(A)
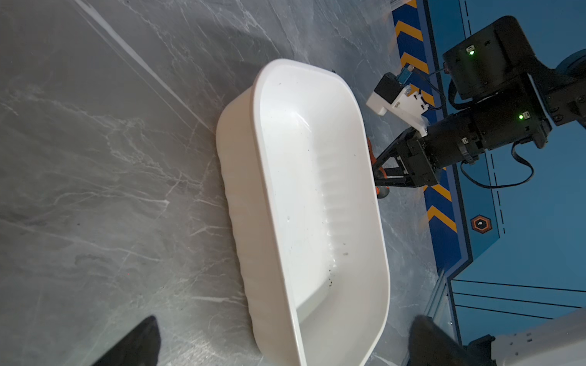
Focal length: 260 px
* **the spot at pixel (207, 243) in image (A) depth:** 7.7 inches.
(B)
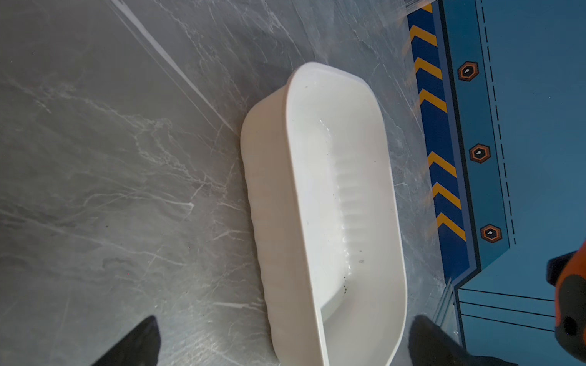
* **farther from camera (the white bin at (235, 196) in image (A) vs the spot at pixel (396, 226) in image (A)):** The spot at pixel (396, 226) in image (A).
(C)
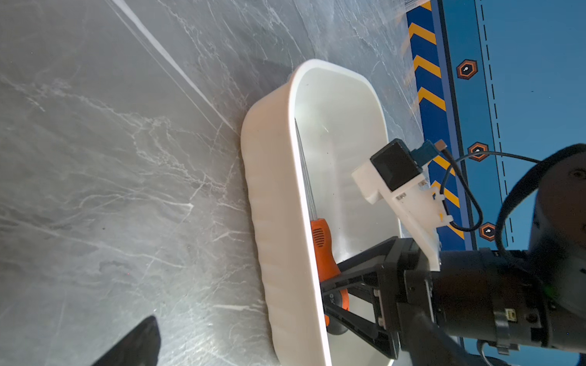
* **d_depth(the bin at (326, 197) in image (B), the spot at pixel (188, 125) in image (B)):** 4.8 inches.
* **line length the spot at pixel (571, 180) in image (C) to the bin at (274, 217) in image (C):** 6.5 inches.
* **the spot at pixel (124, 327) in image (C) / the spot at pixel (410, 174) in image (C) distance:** 7.8 inches.
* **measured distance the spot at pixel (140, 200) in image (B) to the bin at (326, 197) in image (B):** 7.8 inches.
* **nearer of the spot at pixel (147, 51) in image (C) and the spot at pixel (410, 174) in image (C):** The spot at pixel (147, 51) in image (C).
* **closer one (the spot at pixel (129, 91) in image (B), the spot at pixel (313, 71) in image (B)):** The spot at pixel (129, 91) in image (B).
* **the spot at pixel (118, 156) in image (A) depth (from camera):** 6.2 inches.
